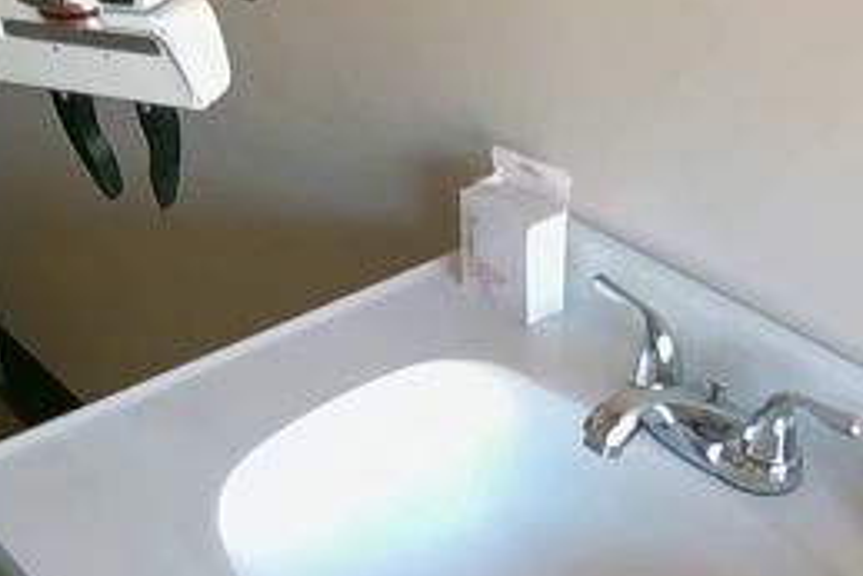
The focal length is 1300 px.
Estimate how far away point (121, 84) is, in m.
0.930
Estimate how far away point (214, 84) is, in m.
0.915
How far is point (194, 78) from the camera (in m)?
0.897
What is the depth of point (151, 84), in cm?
91.9
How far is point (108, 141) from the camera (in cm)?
100.6
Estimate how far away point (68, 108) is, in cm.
97.7
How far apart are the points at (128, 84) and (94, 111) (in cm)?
7.3
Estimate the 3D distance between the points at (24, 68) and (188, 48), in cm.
15.8
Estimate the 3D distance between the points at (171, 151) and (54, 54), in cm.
10.5
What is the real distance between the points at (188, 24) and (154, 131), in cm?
10.3
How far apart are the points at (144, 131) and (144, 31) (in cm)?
9.2
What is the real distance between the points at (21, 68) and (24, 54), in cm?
1.4
